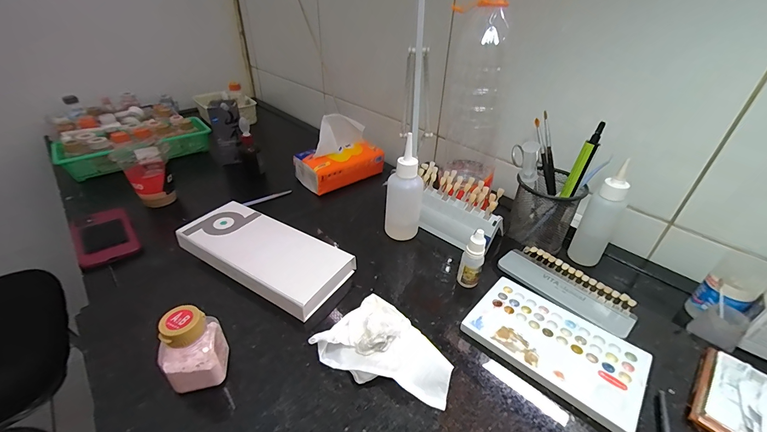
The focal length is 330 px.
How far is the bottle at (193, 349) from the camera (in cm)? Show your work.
Edge pixels: (189, 304), (189, 392)
True size ≈ 7.4 cm
Apparent size = 392 − 304 = 88 px
Depth = focal length × true size / apparent size = 330 × 7.4 / 88 = 27.8 cm
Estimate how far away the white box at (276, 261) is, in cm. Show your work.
Edge pixels: (205, 214), (335, 292)
True size ≈ 18.6 cm
Apparent size = √((335 − 205)² + (292 − 214)²) = 152 px
Depth = focal length × true size / apparent size = 330 × 18.6 / 152 = 40.4 cm
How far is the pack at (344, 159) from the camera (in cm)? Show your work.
Edge pixels: (297, 179), (380, 148)
True size ≈ 19.1 cm
Apparent size = √((380 − 297)² + (179 − 148)²) = 89 px
Depth = focal length × true size / apparent size = 330 × 19.1 / 89 = 70.8 cm
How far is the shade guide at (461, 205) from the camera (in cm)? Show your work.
Edge pixels: (455, 170), (455, 246)
True size ≈ 10.6 cm
Apparent size = 246 − 170 = 76 px
Depth = focal length × true size / apparent size = 330 × 10.6 / 76 = 46.0 cm
